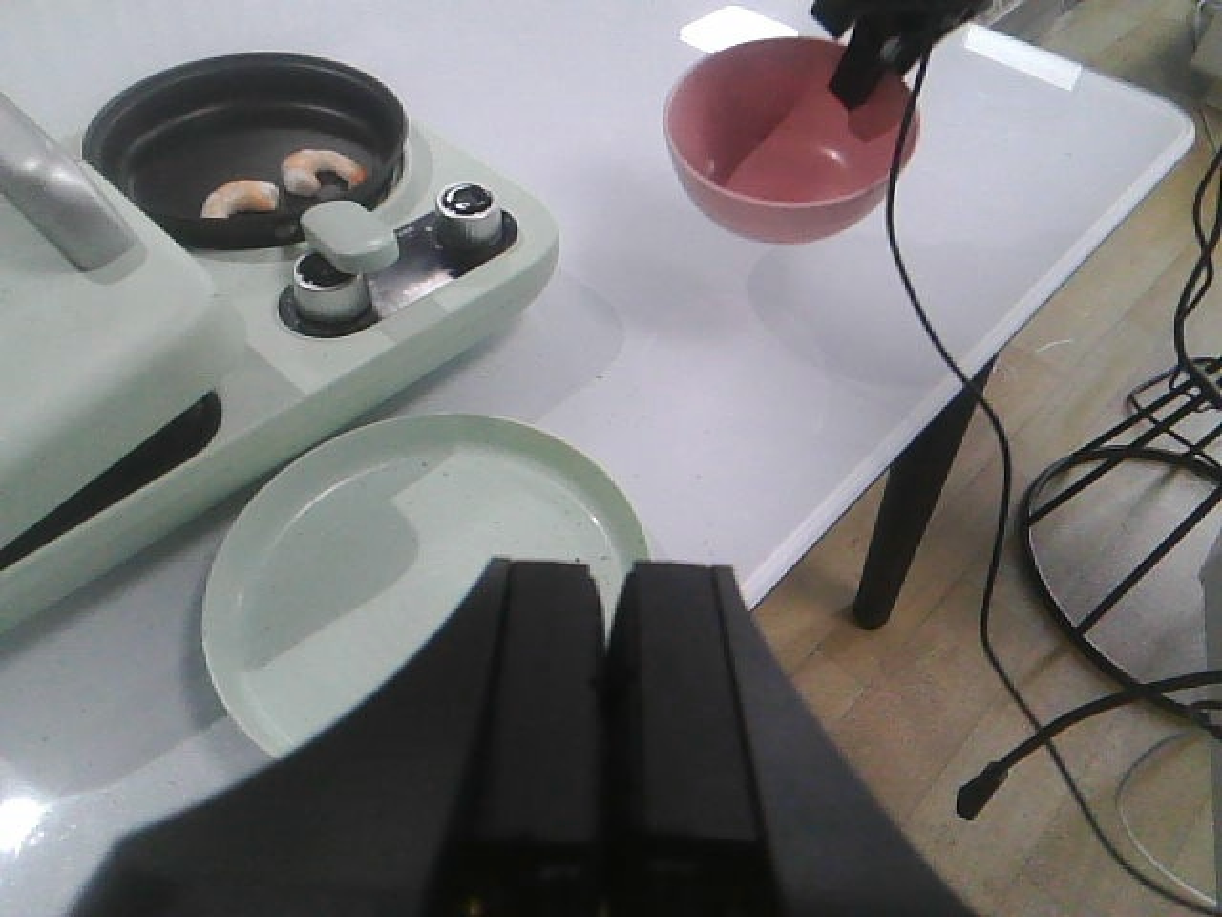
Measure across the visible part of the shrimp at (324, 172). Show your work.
Physical span: about 4.4 cm
Edge pixels: (281, 172), (365, 172)
Apparent span = 365 - 281 = 84 px
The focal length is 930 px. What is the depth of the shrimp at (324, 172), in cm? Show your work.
Depth = focal length * physical span / apparent span = 930 * 4.4 / 84 = 48.7 cm
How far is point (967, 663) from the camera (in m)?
1.272
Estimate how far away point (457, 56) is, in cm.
73.8
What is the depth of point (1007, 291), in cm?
57.9
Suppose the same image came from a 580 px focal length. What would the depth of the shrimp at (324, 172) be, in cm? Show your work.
Depth = focal length * physical span / apparent span = 580 * 4.4 / 84 = 30.4 cm
